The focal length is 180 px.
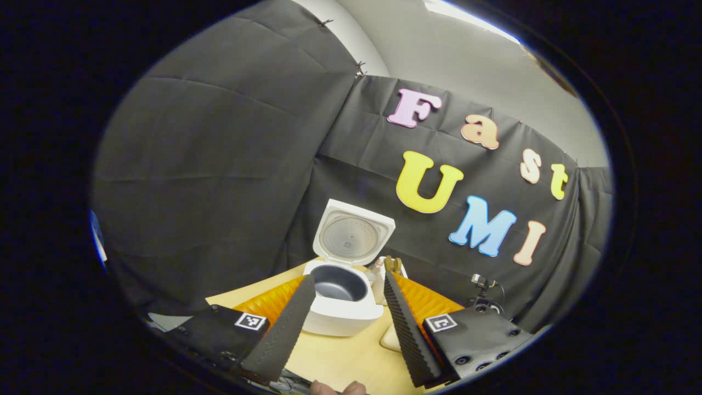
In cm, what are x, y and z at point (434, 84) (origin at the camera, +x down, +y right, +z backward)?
(-216.5, 135.4, -200.1)

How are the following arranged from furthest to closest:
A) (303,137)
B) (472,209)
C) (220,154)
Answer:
1. (303,137)
2. (472,209)
3. (220,154)

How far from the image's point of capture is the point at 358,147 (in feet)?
3.400

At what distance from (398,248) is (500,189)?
73.6 centimetres

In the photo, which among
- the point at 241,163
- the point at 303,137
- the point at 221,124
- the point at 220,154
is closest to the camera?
the point at 221,124

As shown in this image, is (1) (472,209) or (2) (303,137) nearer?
(1) (472,209)

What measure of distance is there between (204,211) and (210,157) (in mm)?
263

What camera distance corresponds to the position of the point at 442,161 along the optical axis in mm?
867

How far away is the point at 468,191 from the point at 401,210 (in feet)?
1.329

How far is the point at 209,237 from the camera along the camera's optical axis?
60.6cm

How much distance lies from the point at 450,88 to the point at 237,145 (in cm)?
303.4

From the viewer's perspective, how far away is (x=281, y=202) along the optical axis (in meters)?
0.986

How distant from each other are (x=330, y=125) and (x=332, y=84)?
345 millimetres

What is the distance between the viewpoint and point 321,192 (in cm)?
111.3

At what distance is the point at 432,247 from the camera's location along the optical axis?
0.908 m

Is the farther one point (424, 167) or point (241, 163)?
point (424, 167)

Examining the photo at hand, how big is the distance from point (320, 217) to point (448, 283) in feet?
3.193

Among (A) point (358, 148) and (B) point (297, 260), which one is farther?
(B) point (297, 260)

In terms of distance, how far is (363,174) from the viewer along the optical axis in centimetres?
102.3

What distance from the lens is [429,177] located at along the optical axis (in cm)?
90.0

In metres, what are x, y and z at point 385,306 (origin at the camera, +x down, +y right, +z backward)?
(0.545, 0.155, -0.659)

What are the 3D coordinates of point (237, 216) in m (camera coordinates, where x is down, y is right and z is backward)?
(0.084, -0.564, -0.733)

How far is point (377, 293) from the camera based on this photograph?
2.146 feet
